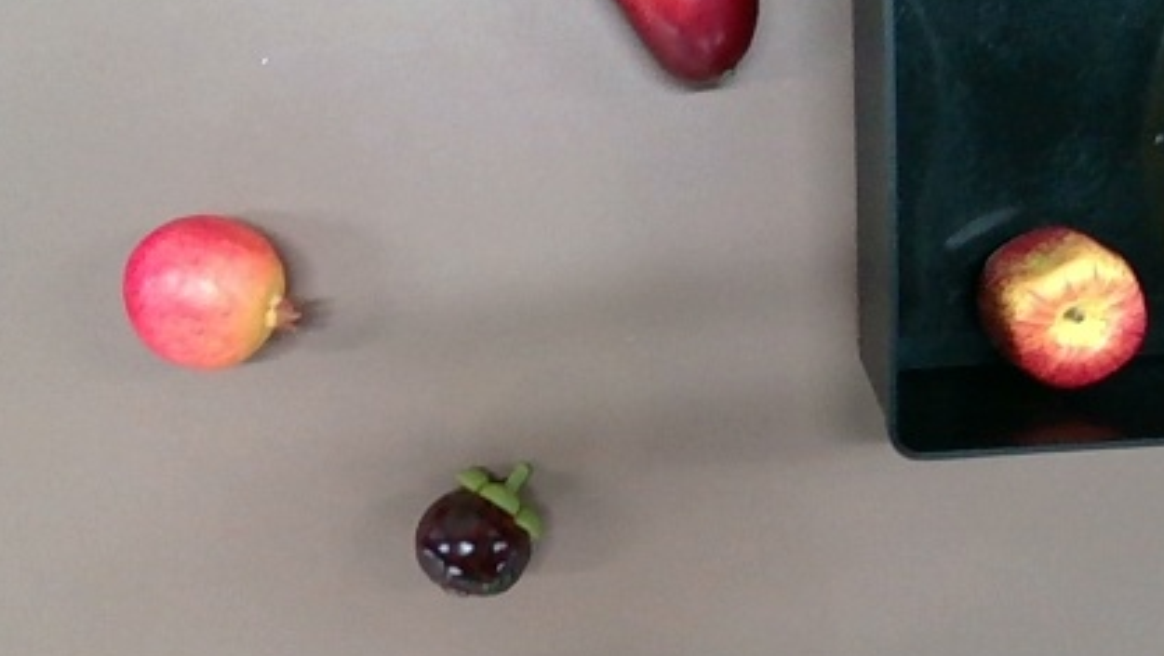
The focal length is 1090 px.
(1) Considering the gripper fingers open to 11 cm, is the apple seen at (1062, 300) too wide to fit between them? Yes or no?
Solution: No
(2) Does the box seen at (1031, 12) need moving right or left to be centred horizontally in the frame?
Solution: Left
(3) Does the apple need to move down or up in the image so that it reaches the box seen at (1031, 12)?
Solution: Up
